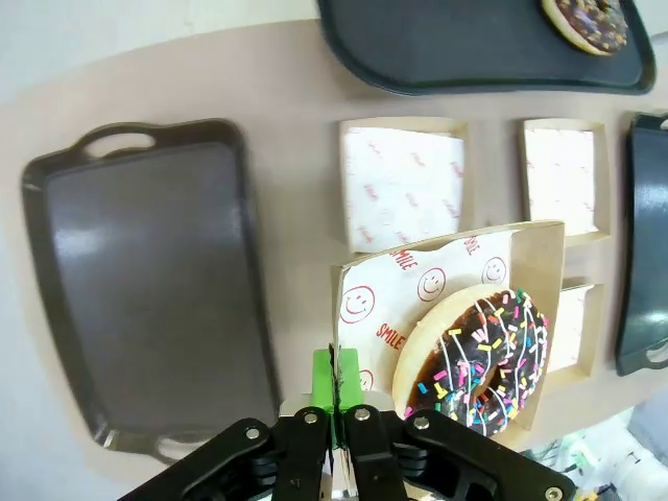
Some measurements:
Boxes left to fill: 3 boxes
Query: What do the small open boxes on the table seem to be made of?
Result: They seem to be made of thin cardboard.
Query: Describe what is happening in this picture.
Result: A gripper with green fingertips is at the edge of an open box holding a frosted donut, above a table with trays and other boxes.
Query: The point at (555, 402) — depth?
Result: 0.464 metres.
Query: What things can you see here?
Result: I can see dark trays, open boxes with paper liners, donuts with sprinkles, and a black gripper with green fingertips.
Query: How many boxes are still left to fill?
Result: 3 boxes
Query: How far is the point at (198, 170) located from the donut at (481, 355)?
Result: 0.323 metres.
